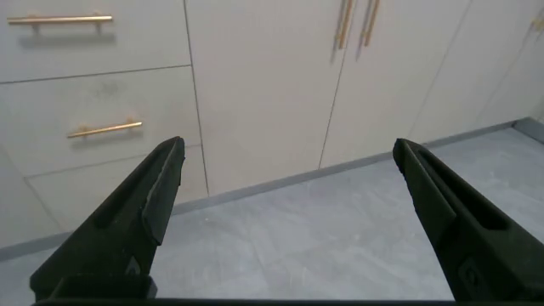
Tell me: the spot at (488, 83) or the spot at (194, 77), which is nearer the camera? the spot at (194, 77)
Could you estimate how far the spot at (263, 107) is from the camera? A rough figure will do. around 87 cm
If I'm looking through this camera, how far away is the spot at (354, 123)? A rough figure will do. around 110 cm
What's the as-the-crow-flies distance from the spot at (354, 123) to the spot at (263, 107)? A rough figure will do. around 42 cm
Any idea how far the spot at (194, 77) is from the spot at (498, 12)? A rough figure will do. around 111 cm
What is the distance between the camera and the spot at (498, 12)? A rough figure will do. around 100 cm
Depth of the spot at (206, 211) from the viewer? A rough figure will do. around 99 cm
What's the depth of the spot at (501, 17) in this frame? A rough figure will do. around 102 cm
